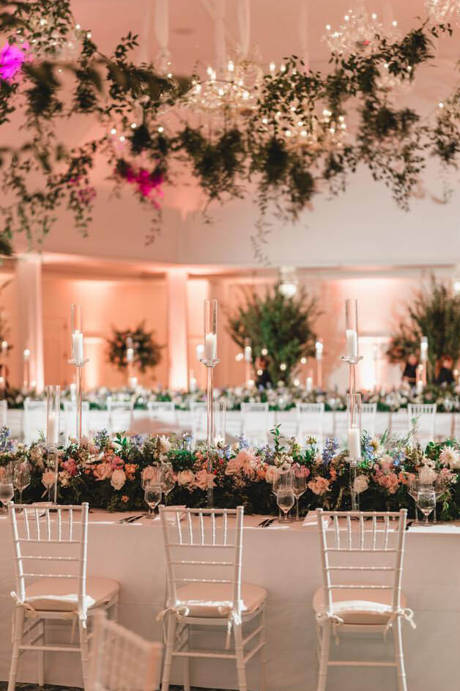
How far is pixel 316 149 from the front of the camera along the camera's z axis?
1092cm

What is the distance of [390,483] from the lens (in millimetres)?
4520

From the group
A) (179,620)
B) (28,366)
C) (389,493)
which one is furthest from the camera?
(28,366)

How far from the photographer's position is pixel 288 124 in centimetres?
1025

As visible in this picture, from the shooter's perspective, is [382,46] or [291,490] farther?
[382,46]

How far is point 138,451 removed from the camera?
5.06m

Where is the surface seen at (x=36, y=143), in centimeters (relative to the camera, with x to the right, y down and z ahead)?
(-208, -217, 946)

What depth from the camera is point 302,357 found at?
13.3 metres

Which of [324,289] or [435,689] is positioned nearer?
[435,689]

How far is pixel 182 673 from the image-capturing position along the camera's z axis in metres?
4.37

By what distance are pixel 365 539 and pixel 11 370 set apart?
11493 mm

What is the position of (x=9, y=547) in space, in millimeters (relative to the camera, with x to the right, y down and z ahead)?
(-1144, 1050, 4563)

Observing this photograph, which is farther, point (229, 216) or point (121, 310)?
point (121, 310)

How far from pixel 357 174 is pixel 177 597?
34.5 feet

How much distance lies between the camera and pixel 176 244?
14.4m

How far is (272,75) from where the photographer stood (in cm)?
983

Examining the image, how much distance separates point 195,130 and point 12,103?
259cm

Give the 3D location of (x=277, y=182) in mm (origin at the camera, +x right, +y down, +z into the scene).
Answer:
(645, -2186, 11808)

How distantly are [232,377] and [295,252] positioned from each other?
322 centimetres

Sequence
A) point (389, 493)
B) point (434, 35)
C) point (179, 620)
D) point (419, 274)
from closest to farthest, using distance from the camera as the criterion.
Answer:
point (179, 620), point (389, 493), point (434, 35), point (419, 274)

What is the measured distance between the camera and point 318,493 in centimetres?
455

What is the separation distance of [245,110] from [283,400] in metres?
3.32

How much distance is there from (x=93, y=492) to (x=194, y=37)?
737 cm
